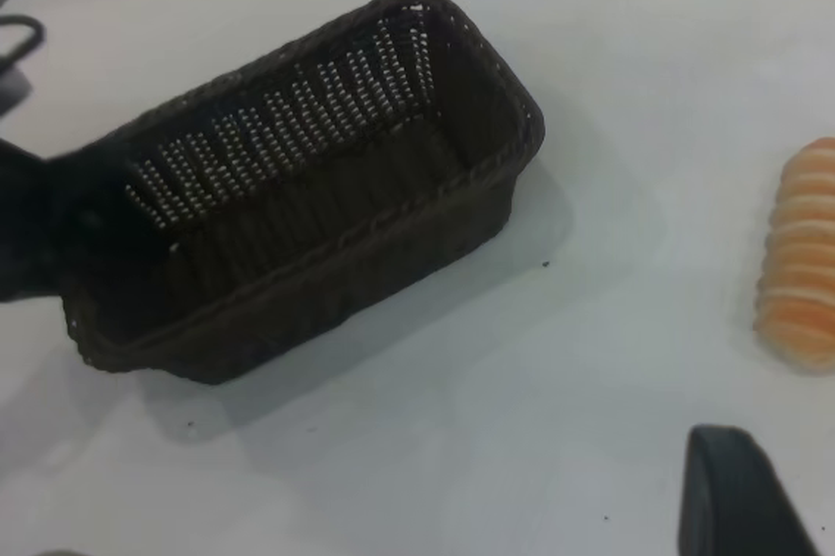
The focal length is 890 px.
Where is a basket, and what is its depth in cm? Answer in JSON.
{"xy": [500, 84], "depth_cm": 51.6}
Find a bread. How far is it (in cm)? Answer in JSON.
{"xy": [826, 253], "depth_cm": 47.7}
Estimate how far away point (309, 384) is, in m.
0.568
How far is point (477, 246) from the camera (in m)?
0.591
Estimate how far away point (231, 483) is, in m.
0.541
